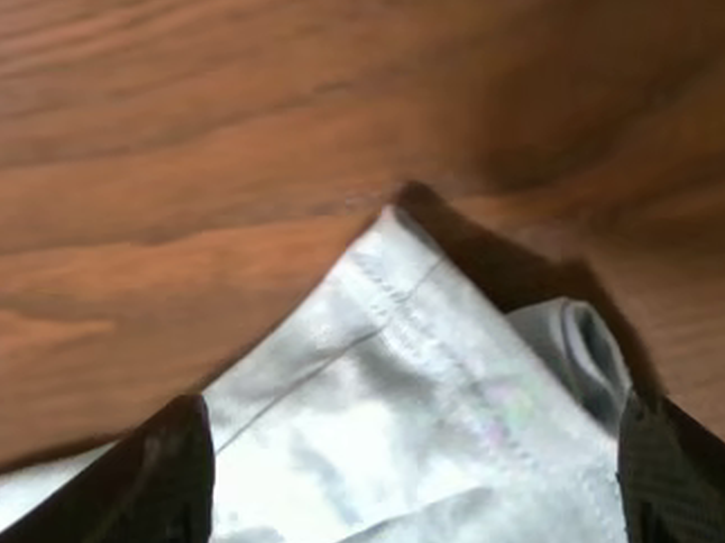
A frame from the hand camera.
**What's the approach-axis offset to the cloth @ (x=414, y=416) from the fingertips? Answer in inches. A rough figure will do. Leave out the unit.**
2

**Within 1.1 inches, is the end effector aimed at the cloth?**
Nope.

